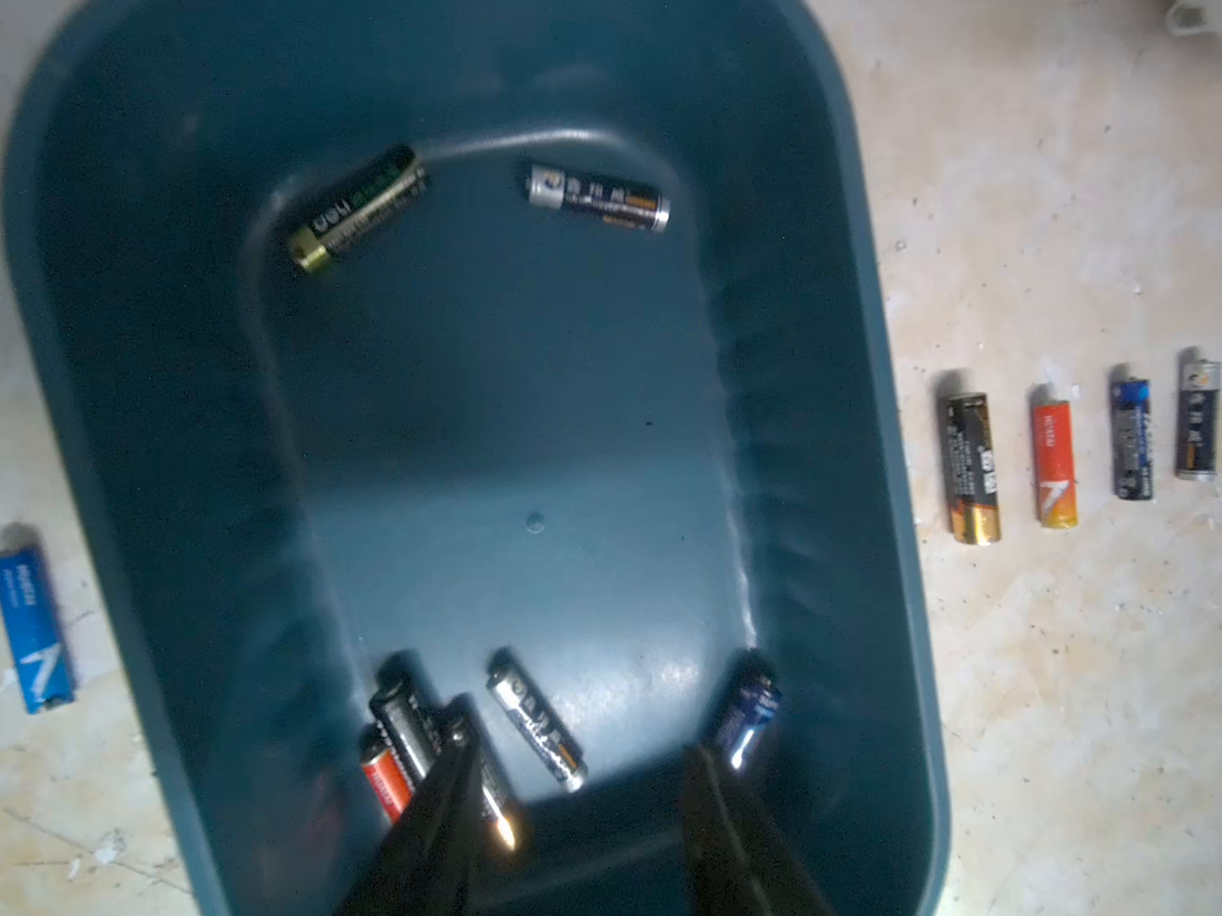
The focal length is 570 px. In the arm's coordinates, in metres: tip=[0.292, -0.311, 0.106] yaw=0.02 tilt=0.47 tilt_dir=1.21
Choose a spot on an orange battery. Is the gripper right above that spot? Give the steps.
Orange battery: at (1055, 454)
Going straight down, the gripper lands at: (549, 608)
Offset right in the picture ~ 0.181 m
Offset up in the picture ~ 0.044 m
Picture right, in the arm's axes = (cos(yaw), sin(yaw)) = (cos(0.02), sin(0.02)) = (1.000, 0.020)
Picture up, in the arm's axes = (-sin(yaw), cos(yaw)) = (-0.020, 1.000)
Move = offset right * picture right + offset up * picture up = 0.181 * (1.000, 0.020) + 0.044 * (-0.020, 1.000) = (0.180, 0.048) m
New position = tip + move = (0.292, -0.311) + (0.180, 0.048) = (0.472, -0.263) m
Length of the move = sqrt(0.180**2 + 0.048**2) = 0.186 m
Lined up (within 0.02 m)? 0.186 >= 0.02, so no
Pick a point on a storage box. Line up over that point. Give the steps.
Storage box: at (94, 379)
Going straight down, the gripper lands at: (549, 608)
Offset right in the picture ~ -0.091 m
Offset up in the picture ~ 0.063 m
Picture right, in the arm's axes = (cos(yaw), sin(yaw)) = (cos(0.02), sin(0.02)) = (1.000, 0.020)
Picture up, in the arm's axes = (-sin(yaw), cos(yaw)) = (-0.020, 1.000)
Move = offset right * picture right + offset up * picture up = -0.091 * (1.000, 0.020) + 0.063 * (-0.020, 1.000) = (-0.092, 0.061) m
New position = tip + move = (0.292, -0.311) + (-0.092, 0.061) = (0.200, -0.250) m
Length of the move = sqrt((-0.092)**2 + 0.061**2) = 0.110 m
Lined up before moving (within 0.02 m)? 0.110 >= 0.02, so no
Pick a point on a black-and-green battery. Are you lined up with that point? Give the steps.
Black-and-green battery: at (356, 207)
Going straight down, the gripper lands at: (549, 608)
Offset right in the picture ~ -0.053 m
Offset up in the picture ~ 0.111 m
Picture right, in the arm's axes = (cos(yaw), sin(yaw)) = (cos(0.02), sin(0.02)) = (1.000, 0.020)
Picture up, in the arm's axes = (-sin(yaw), cos(yaw)) = (-0.020, 1.000)
Move = offset right * picture right + offset up * picture up = -0.053 * (1.000, 0.020) + 0.111 * (-0.020, 1.000) = (-0.055, 0.110) m
New position = tip + move = (0.292, -0.311) + (-0.055, 0.110) = (0.237, -0.201) m
Length of the move = sqrt((-0.055)**2 + 0.110**2) = 0.123 m
Lined up (within 0.02 m)? 0.123 >= 0.02, so no
